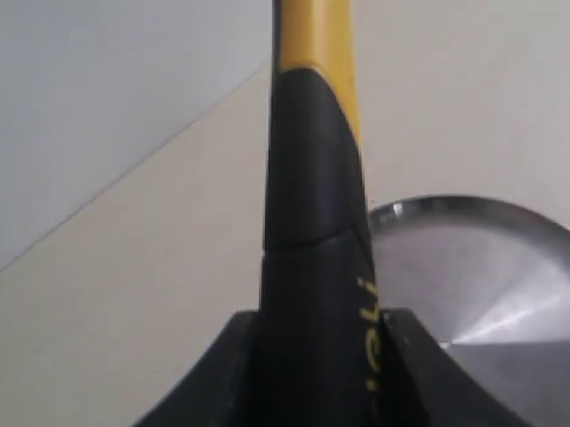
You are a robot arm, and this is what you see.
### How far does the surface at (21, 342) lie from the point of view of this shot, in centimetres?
51.9

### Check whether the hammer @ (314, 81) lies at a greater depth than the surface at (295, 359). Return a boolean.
true

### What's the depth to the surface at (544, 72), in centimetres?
57.4

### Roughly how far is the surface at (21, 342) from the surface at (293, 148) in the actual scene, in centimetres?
48.1

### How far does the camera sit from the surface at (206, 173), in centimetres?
59.6

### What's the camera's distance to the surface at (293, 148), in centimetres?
11.1

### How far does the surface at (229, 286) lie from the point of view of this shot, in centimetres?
50.3

